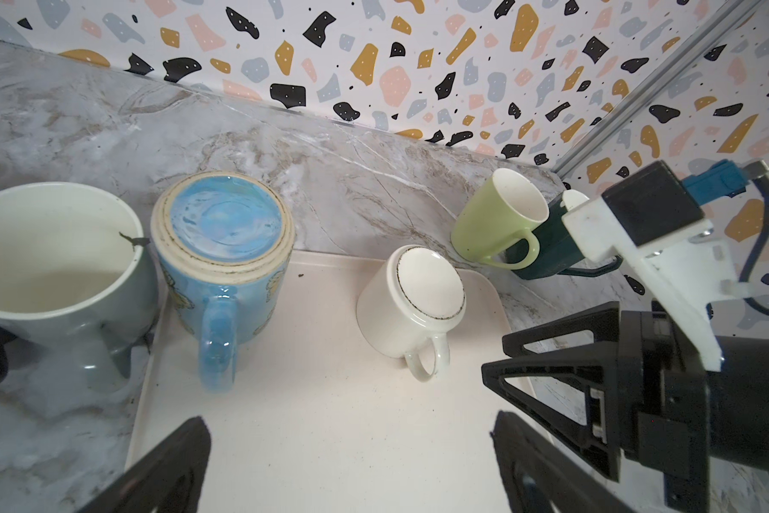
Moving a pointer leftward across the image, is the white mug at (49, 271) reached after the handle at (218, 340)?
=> yes
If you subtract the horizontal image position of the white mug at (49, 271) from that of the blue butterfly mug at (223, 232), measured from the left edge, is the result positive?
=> yes
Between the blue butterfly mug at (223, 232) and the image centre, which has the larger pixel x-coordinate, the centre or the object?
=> the centre
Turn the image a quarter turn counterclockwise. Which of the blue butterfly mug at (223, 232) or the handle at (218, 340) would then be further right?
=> the handle
